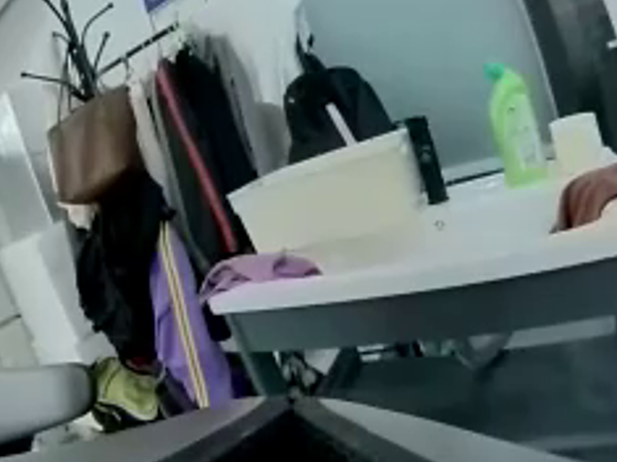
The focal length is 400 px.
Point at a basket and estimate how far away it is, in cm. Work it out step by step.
Pixel: (329, 200)
Edges: (316, 157), (340, 243)
Span in the image = sqrt((340 - 316)^2 + (243 - 157)^2) = 89 px
Real span ≈ 16.7 cm
Depth = focal length * real span / span in the image = 400 * 16.7 / 89 = 75.1 cm
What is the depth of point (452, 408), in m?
0.676
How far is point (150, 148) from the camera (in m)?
1.241
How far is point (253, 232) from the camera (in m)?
0.813
